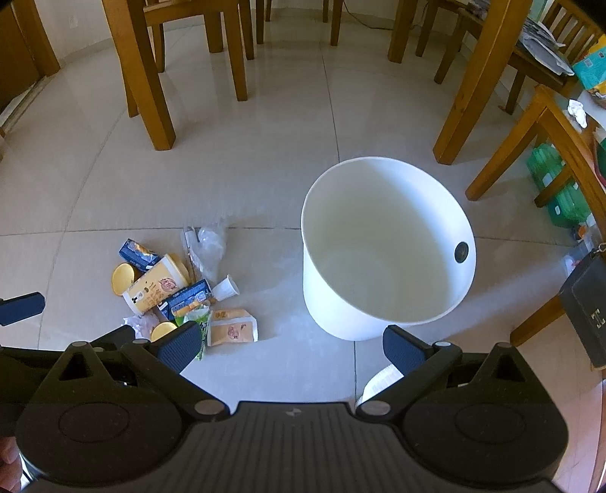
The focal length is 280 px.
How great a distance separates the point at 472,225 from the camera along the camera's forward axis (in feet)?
2.170

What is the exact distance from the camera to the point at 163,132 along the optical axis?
65.8 cm

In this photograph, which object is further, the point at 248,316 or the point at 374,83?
the point at 374,83

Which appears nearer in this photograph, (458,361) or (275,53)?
(458,361)

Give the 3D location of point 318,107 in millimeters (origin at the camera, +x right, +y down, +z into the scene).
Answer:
(58, -483, 823)

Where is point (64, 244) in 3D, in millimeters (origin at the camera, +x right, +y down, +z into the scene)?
(-649, -32, 565)

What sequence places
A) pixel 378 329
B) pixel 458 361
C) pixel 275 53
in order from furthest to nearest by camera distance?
pixel 275 53
pixel 378 329
pixel 458 361

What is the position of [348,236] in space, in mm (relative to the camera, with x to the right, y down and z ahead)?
(89, -36, 513)

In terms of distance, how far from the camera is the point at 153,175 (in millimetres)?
670

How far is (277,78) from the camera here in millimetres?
899

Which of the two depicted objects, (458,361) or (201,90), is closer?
(458,361)

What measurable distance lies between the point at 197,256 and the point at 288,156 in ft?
1.237

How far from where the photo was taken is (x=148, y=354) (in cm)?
7.4

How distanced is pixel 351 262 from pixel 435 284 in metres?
0.203

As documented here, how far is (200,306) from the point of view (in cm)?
49.0

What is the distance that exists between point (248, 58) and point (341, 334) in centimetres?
113.0

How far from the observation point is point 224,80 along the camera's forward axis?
887 millimetres

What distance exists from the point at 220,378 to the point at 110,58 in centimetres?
184.1

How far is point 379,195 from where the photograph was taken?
1.387ft

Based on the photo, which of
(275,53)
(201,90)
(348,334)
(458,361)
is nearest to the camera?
(458,361)

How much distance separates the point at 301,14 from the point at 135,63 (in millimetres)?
1387

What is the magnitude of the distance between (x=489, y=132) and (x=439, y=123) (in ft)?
0.869

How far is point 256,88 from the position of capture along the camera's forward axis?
2.830ft
